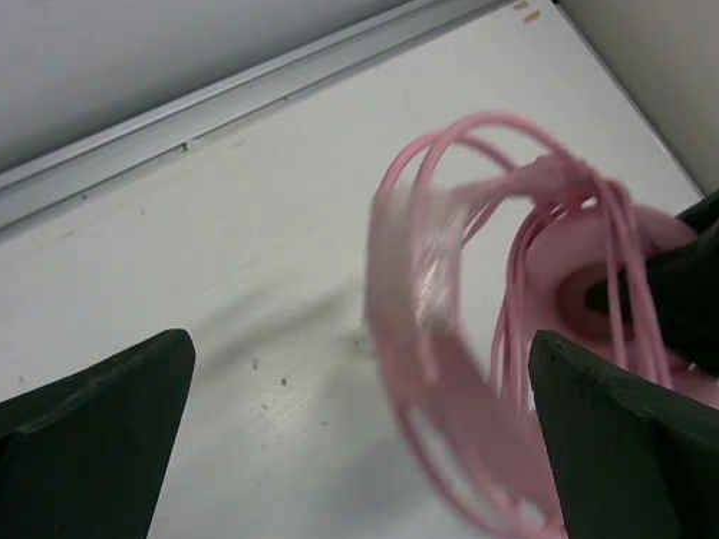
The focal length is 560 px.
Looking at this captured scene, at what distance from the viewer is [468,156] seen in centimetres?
57.6

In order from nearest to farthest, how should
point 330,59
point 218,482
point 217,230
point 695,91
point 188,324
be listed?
point 218,482 < point 188,324 < point 217,230 < point 330,59 < point 695,91

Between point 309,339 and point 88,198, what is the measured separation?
8.37 inches

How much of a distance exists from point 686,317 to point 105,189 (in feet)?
1.408

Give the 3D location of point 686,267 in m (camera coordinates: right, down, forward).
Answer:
(0.142, -0.001, 0.237)

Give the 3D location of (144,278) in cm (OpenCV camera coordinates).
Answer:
(-17.0, 0.7, 44.8)

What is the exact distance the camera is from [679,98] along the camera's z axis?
695 millimetres

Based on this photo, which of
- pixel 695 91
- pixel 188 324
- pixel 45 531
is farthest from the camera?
pixel 695 91

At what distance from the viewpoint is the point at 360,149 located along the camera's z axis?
542 mm

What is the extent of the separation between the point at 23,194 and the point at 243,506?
303 mm

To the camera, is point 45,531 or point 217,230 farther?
point 217,230

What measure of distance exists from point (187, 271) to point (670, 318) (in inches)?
13.82

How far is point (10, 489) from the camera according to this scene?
0.080 meters

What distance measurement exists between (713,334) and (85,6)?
431mm

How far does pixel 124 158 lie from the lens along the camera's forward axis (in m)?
0.492

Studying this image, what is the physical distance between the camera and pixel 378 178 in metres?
0.537

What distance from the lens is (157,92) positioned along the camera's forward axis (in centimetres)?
51.9

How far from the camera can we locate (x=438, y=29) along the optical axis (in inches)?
24.89

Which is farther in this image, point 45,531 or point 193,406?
point 193,406

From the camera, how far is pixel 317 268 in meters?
0.491

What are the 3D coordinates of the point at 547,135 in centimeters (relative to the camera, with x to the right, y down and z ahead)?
(19.5, -13.9, 57.5)

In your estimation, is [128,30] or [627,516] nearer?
[627,516]

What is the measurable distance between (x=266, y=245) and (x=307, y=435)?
162mm
